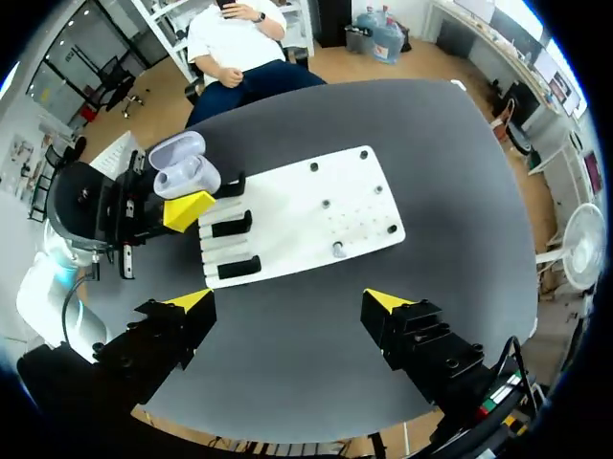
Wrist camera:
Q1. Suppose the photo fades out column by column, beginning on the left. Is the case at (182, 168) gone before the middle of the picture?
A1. yes

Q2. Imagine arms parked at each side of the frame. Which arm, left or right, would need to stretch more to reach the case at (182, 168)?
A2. right

